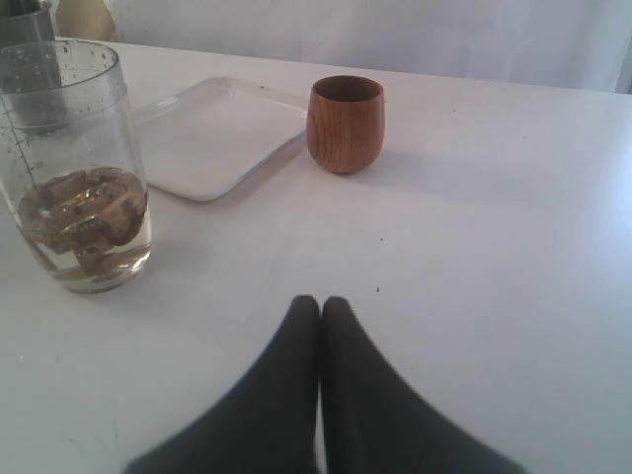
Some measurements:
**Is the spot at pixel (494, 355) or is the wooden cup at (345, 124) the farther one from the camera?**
The wooden cup at (345, 124) lies farther out.

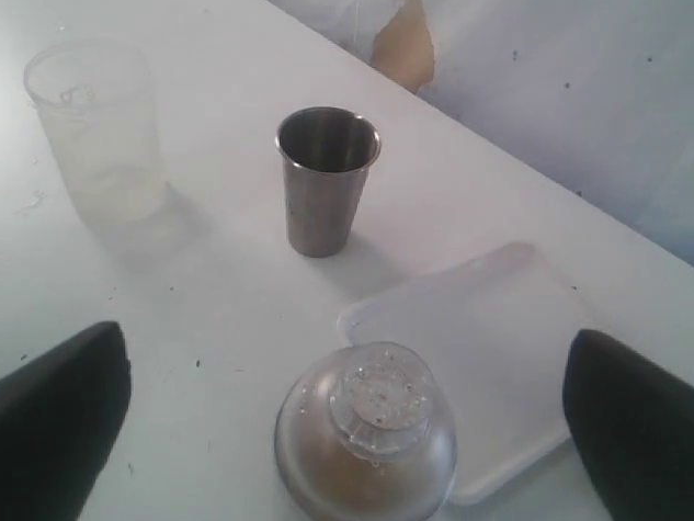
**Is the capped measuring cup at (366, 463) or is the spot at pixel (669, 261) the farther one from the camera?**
The spot at pixel (669, 261) lies farther out.

